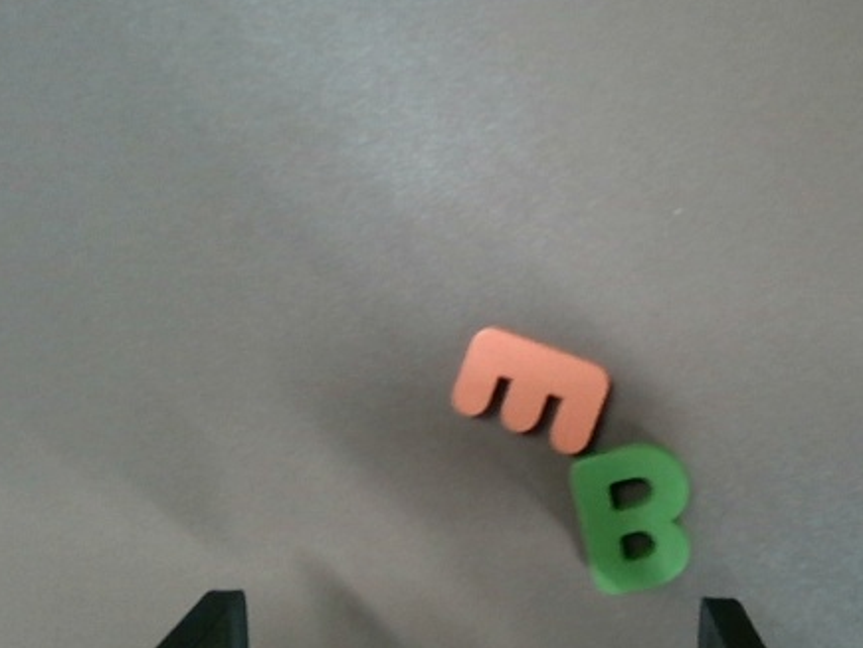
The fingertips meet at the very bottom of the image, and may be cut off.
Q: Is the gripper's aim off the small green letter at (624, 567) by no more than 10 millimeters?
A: Nope
